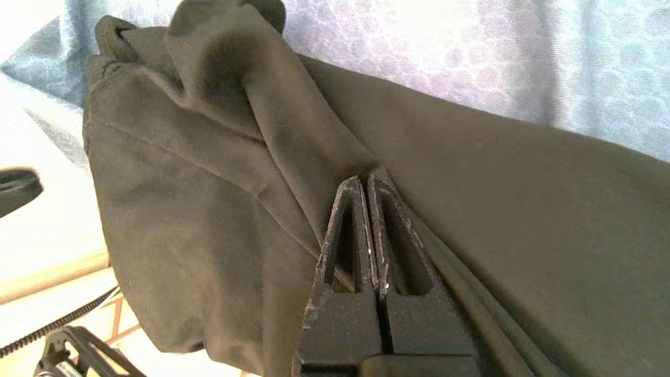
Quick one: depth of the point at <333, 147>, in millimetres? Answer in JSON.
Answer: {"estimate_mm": 138}
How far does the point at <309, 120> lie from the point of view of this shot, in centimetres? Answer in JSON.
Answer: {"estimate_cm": 13.8}
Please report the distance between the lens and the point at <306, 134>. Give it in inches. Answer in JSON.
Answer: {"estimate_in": 5.5}
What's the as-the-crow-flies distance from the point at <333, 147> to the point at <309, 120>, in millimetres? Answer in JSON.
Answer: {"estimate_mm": 15}
